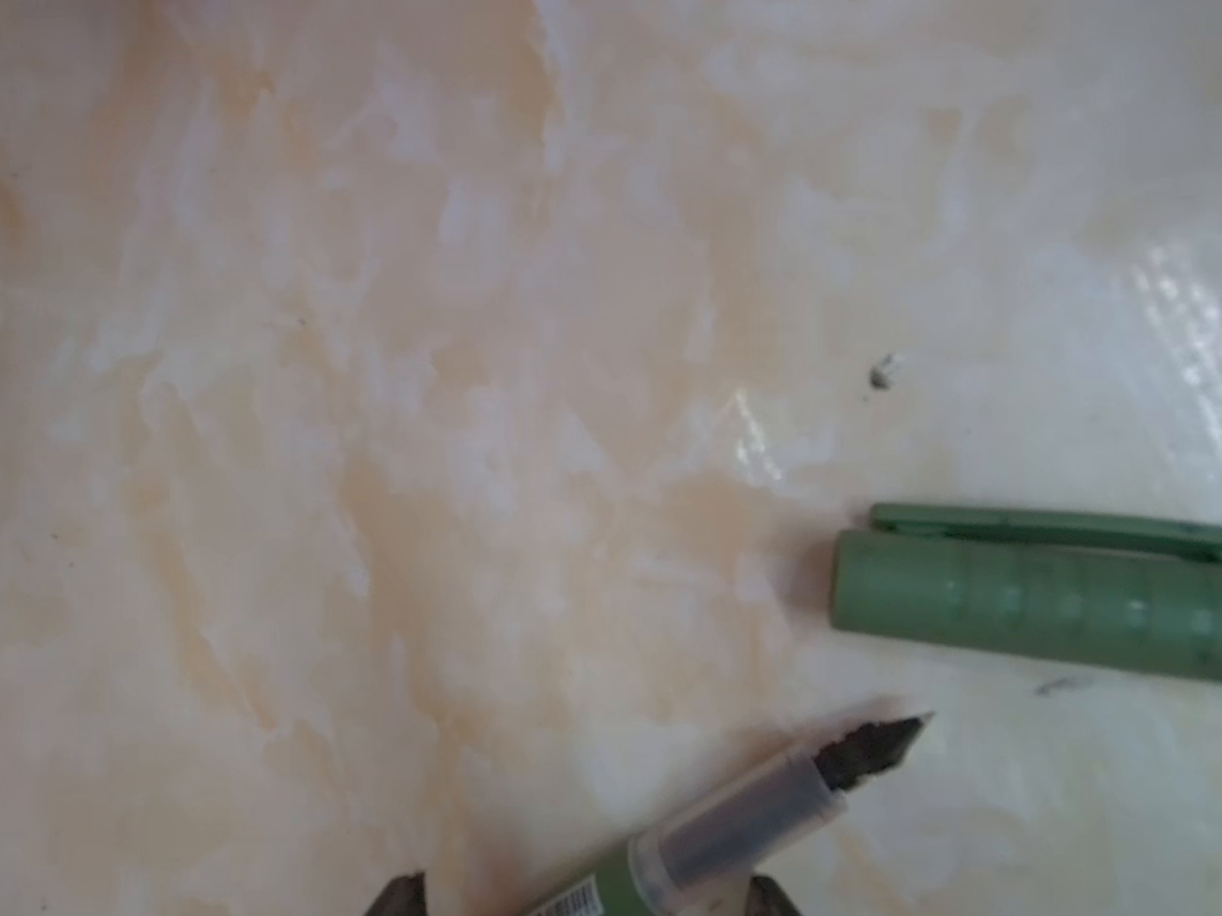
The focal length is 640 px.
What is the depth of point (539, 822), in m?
0.109
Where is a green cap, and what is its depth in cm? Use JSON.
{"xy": [1215, 604], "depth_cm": 7.1}
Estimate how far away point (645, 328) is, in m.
0.103
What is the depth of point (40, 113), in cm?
14.8
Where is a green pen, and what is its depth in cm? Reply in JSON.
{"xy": [656, 873], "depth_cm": 9.5}
